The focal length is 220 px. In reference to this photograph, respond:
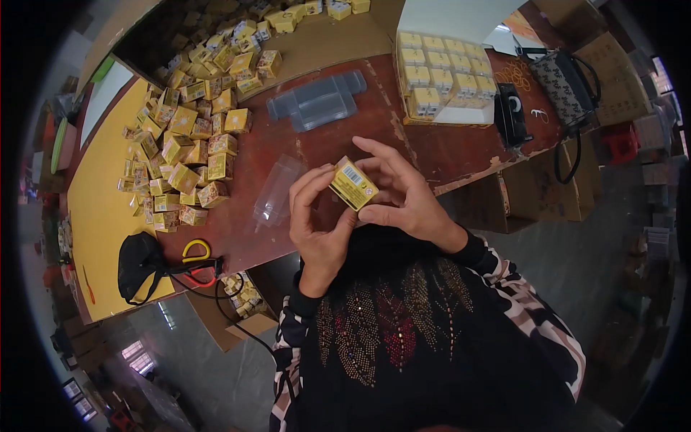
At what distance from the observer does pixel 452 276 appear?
0.247 meters

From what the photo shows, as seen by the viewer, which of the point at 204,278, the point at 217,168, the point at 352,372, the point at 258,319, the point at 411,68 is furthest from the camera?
the point at 258,319

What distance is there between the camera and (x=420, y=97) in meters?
0.331

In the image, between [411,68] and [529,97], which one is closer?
[411,68]

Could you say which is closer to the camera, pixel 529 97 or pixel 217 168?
pixel 217 168

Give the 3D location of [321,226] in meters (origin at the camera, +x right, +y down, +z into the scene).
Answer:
(-0.051, 0.015, 0.321)

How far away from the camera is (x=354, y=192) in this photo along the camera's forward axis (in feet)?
0.781

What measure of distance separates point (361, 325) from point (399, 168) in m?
0.189

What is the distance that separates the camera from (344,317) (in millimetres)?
253

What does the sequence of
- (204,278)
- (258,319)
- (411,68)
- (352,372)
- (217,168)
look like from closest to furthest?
1. (352,372)
2. (411,68)
3. (217,168)
4. (204,278)
5. (258,319)

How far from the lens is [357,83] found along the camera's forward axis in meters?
0.386

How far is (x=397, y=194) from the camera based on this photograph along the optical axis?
30.3cm

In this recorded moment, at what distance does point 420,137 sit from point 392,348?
1.222 feet

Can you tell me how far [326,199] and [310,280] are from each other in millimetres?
114

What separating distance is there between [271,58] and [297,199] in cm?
34.0

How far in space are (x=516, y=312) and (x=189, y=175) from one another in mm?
532

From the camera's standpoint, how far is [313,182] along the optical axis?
0.734ft

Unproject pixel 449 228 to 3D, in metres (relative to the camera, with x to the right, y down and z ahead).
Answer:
(0.116, 0.016, 0.260)

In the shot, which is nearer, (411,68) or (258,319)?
(411,68)

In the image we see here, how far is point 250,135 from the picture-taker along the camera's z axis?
1.305ft

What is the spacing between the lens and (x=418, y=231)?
24.7 cm

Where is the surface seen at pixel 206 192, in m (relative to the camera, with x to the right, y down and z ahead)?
(-0.289, -0.044, 0.352)

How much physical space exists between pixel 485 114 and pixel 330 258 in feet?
1.491
